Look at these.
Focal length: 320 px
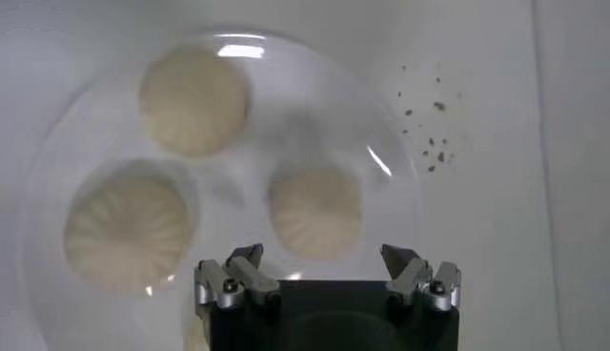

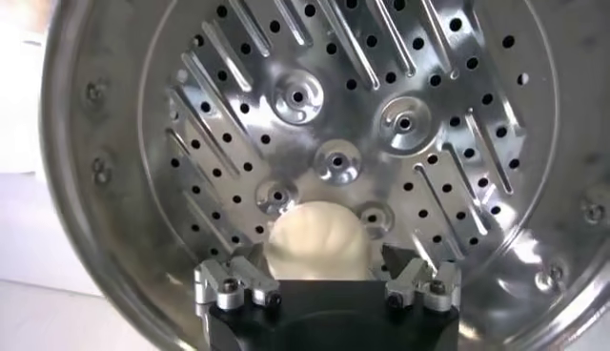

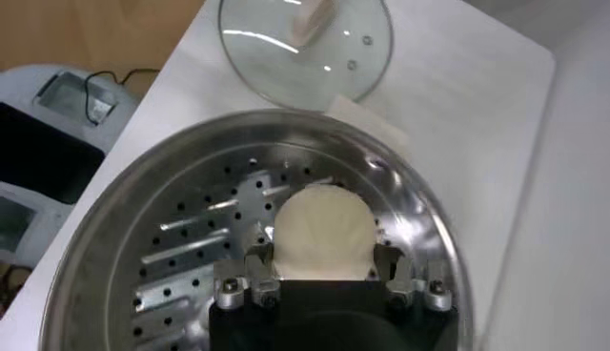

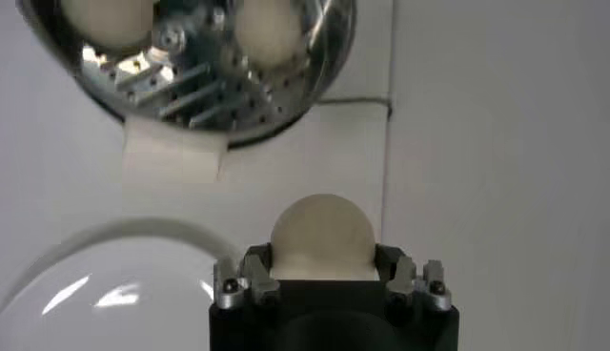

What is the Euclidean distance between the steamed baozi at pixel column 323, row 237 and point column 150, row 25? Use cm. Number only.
27.9
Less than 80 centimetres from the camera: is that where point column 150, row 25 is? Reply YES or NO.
YES
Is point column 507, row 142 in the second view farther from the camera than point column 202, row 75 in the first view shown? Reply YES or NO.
NO
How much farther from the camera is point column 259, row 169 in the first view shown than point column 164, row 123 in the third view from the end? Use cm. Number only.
5.8
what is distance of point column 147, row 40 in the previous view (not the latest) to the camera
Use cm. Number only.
123.8
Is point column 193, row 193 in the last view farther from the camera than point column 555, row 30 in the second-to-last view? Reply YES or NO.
NO
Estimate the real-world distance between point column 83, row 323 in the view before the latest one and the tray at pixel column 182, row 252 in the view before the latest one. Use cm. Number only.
8.3
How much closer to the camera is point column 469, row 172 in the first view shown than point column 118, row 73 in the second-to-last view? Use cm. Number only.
85.6
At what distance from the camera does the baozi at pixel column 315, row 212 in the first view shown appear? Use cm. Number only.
28.9
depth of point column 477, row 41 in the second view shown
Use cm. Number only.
19.2
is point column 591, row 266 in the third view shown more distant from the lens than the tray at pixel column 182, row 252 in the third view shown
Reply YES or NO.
YES
